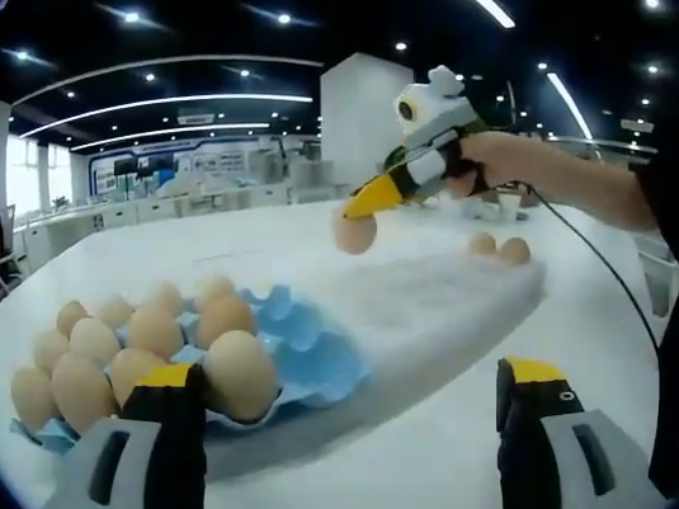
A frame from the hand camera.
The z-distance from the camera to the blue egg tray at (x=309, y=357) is 6.3 in.
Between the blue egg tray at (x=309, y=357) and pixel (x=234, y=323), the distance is 2.0 in.
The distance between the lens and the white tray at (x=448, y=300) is 8.3 in.
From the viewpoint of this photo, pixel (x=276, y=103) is 187.6 in away.
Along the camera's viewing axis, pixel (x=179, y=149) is 190.4 in out.
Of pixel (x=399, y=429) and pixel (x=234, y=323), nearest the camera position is pixel (x=399, y=429).
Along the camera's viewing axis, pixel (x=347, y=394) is 5.1 in out.
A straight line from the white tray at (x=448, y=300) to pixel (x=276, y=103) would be 223.8 in long.
